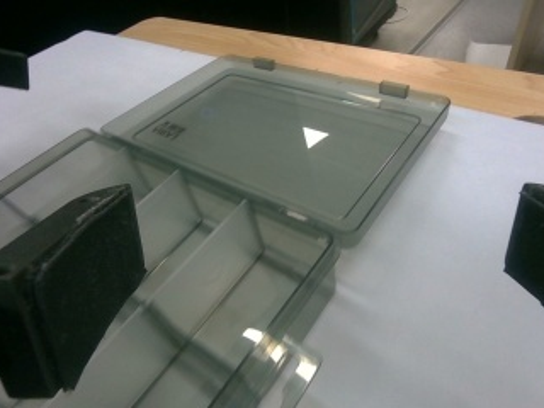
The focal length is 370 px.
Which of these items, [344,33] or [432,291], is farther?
[344,33]

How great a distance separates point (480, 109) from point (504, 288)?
0.587 ft

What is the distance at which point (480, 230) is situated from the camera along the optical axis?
186mm

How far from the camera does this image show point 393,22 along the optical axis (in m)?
1.927

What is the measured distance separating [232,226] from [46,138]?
0.251m

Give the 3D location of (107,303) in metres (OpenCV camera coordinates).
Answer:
(-0.032, 0.019, 0.074)

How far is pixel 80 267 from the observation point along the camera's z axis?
0.221 ft

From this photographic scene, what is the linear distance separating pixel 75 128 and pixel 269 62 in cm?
18.3

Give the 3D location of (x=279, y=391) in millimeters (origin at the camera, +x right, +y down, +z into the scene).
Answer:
(3, 64, 125)

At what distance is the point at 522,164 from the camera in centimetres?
21.0

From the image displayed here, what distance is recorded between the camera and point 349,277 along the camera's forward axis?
18.4 cm

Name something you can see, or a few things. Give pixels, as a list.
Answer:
- dividers [194, 247]

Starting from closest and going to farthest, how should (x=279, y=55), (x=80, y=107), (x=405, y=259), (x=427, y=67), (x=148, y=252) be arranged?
(x=405, y=259), (x=148, y=252), (x=427, y=67), (x=80, y=107), (x=279, y=55)

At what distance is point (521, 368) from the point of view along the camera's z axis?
14.0cm

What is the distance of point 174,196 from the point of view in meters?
0.205

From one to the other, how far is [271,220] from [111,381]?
0.297ft

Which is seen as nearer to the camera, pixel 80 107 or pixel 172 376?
pixel 172 376

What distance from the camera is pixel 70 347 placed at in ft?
0.210
